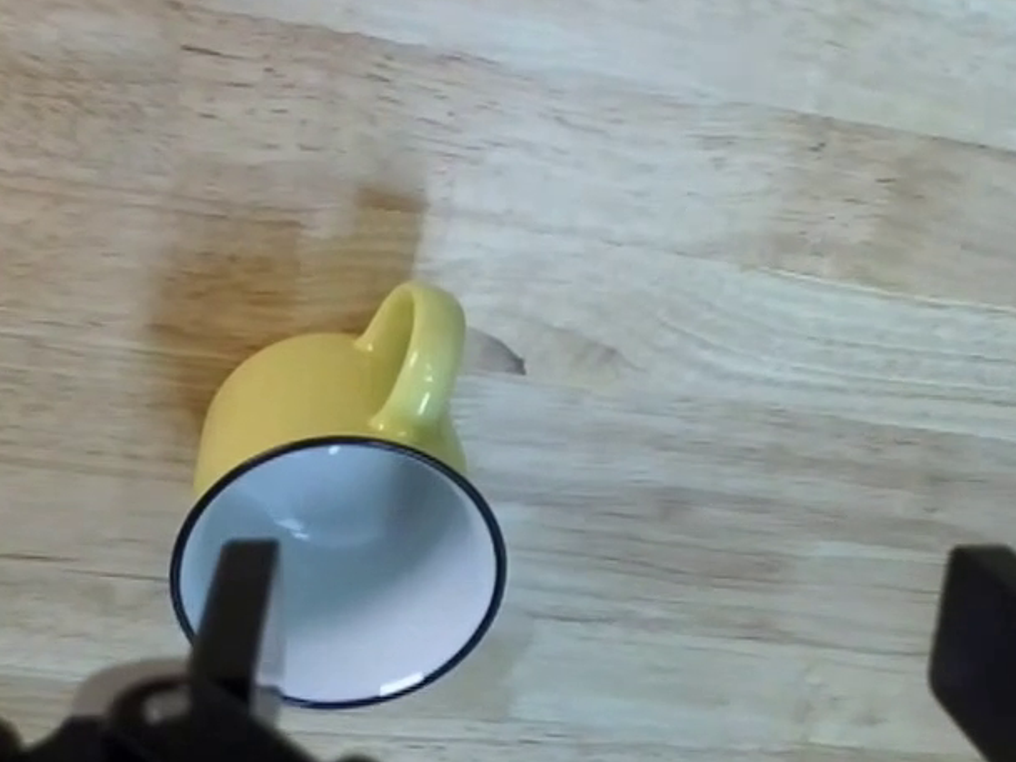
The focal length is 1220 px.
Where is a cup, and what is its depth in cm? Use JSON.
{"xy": [332, 474], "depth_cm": 42.2}
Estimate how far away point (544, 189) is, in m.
0.389
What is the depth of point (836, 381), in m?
0.433
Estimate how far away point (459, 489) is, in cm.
37.2
